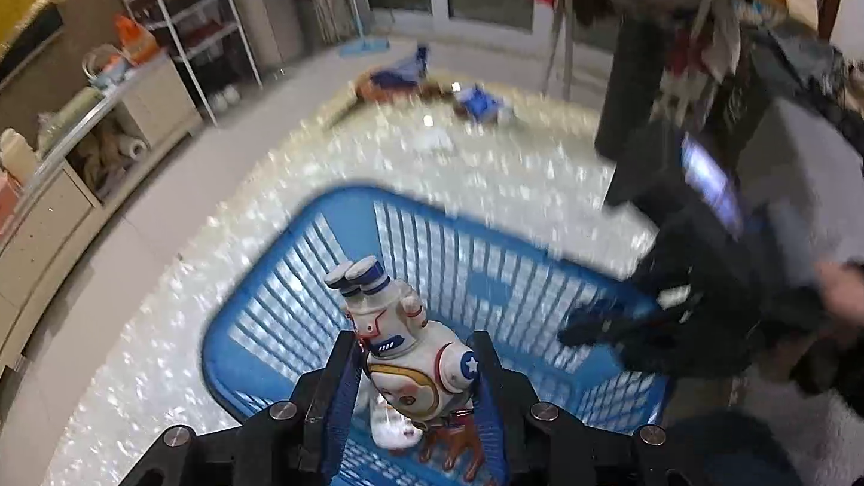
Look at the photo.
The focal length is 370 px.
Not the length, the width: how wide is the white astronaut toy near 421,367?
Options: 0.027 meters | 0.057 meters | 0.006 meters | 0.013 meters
0.027 meters
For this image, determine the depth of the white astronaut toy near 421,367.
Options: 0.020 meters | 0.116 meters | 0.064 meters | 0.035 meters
0.116 meters
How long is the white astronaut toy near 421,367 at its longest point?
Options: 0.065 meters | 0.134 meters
0.065 meters
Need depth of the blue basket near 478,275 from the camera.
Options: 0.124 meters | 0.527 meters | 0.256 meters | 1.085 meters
0.256 meters
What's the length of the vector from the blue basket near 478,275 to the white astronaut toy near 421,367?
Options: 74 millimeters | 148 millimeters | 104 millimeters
148 millimeters
